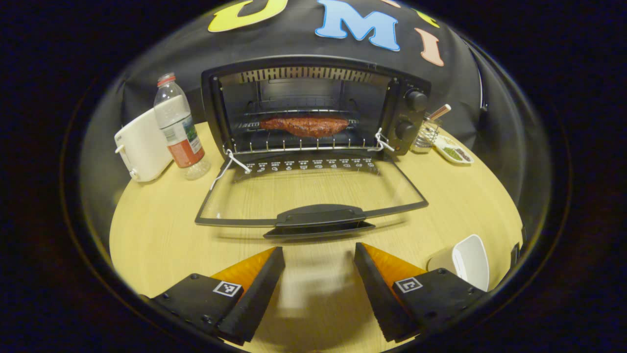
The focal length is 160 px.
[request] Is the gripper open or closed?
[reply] Open
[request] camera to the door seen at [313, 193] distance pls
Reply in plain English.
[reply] Its depth is about 0.226 m.
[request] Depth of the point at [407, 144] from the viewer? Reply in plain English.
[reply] That's 0.255 m.
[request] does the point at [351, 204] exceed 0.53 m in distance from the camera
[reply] No
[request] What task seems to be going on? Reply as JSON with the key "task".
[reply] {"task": "using a toaster oven with reddish food inside"}
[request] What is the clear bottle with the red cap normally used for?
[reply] Holding drinks
